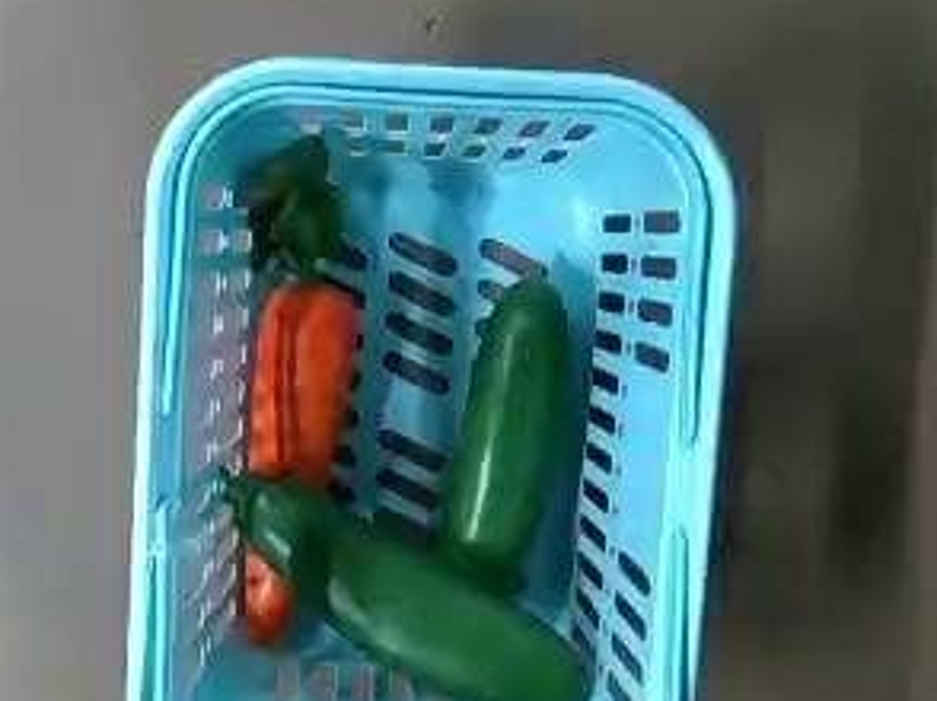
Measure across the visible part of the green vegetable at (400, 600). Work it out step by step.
True span ≈ 4.9 cm
Edges: (371, 656), (427, 552)
Apparent span = √((427 − 371)² + (656 − 552)²) = 118 px
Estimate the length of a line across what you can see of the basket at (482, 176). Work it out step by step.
True span ≈ 19.7 cm
Edges: (139, 446), (712, 477)
Apparent span = √((712 − 139)² + (477 − 446)²) = 574 px
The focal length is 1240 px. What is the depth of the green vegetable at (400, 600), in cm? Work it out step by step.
Distance = focal length × true span ÷ apparent span = 1240 × 4.9 ÷ 118 = 51.5 cm
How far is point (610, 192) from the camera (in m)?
0.53
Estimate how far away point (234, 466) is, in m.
0.54
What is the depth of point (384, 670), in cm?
56.3
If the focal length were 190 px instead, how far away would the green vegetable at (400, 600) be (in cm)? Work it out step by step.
Distance = focal length × true span ÷ apparent span = 190 × 4.9 ÷ 118 = 7.9 cm
